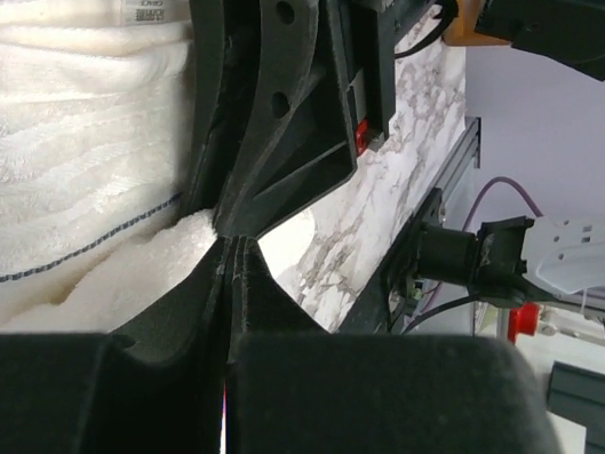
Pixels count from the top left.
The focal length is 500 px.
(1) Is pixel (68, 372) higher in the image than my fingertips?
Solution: no
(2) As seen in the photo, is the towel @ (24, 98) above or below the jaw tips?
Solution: above
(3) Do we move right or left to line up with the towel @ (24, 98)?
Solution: left
